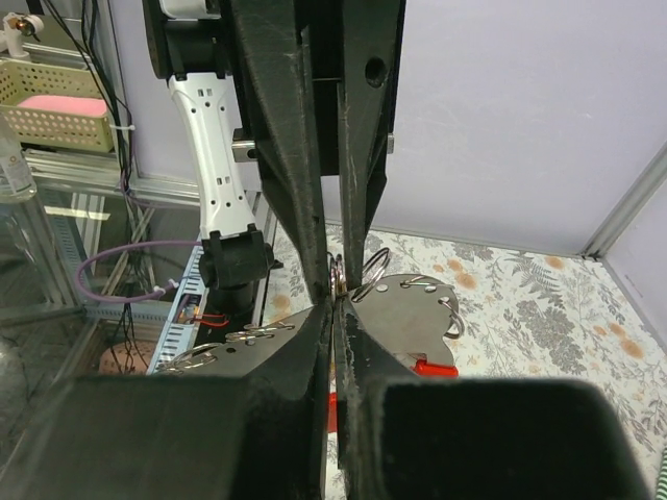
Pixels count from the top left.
Input: Between the point at column 163, row 141 and the point at column 541, row 460, what's the distance?
A: 163.5 centimetres B: 84.1 centimetres C: 43.3 centimetres
Output: B
Input: How far off is the point at column 303, row 177 from whoever took this picture?
A: 14.5 centimetres B: 31.0 centimetres
Output: A
Input: Estimate depth: the point at column 541, row 460. [cm]
Output: 3.0 centimetres.
Input: what is distance of the point at column 349, row 200 to the camera
A: 6.6 centimetres B: 14.5 centimetres
Output: B
Input: How much distance separates the camera from the point at column 121, row 24?
A: 62.5 centimetres B: 291.9 centimetres C: 28.9 centimetres D: 135.1 centimetres
Output: A
